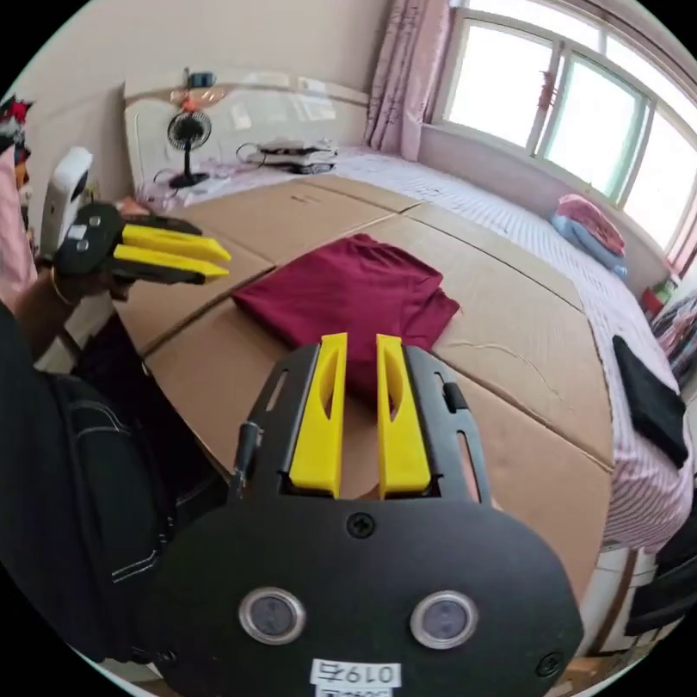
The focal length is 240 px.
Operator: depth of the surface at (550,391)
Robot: Roughly 428 millimeters.
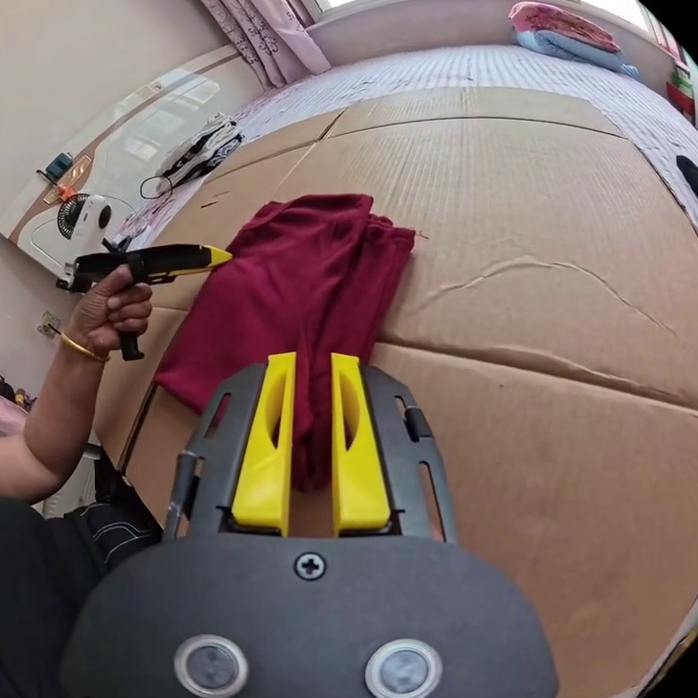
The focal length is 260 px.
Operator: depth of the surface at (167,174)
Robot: Roughly 1227 millimeters.
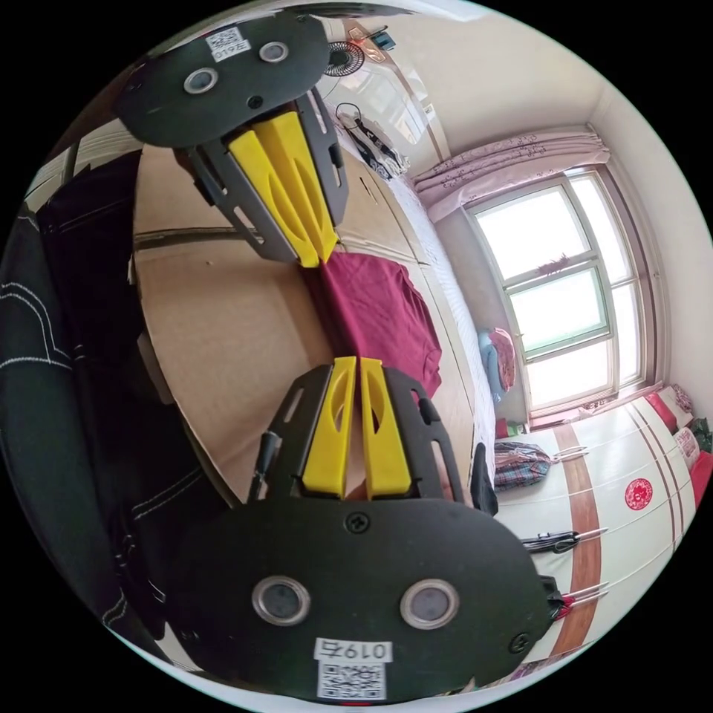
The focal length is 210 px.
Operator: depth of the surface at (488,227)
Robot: Roughly 2576 millimeters.
